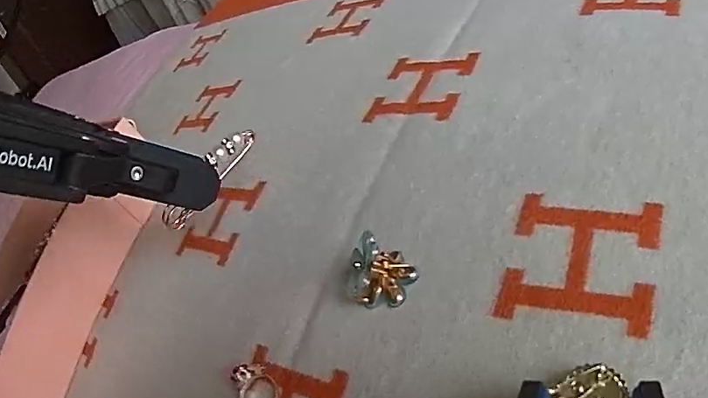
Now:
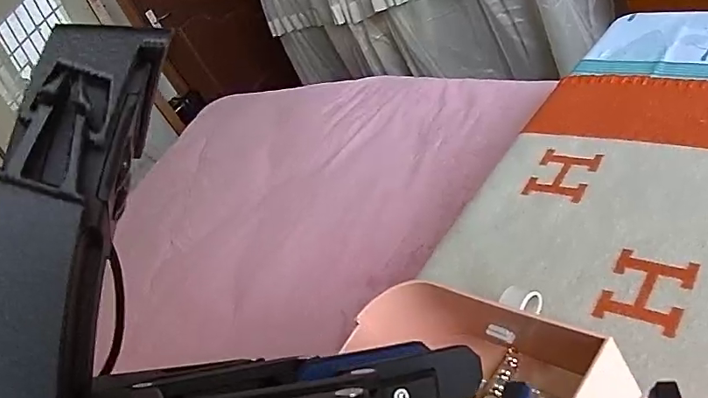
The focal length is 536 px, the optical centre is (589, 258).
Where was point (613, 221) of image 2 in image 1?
[211, 70]
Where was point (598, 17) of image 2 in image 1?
out of view
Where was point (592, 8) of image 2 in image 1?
out of view
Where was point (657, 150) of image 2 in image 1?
[260, 14]
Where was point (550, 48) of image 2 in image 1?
out of view
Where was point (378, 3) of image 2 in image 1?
out of view
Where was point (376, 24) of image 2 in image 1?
out of view
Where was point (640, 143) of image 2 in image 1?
[253, 13]
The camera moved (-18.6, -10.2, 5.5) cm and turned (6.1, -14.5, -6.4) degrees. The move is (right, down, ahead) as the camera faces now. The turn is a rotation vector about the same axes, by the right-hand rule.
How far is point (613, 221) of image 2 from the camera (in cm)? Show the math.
In image 1: (211, 70)
Lens distortion: too large to triangulate
Depth ≈ 30.9 cm
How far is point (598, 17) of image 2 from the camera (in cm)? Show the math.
In image 1: out of view, so can't triangulate
Depth ≈ 127.9 cm
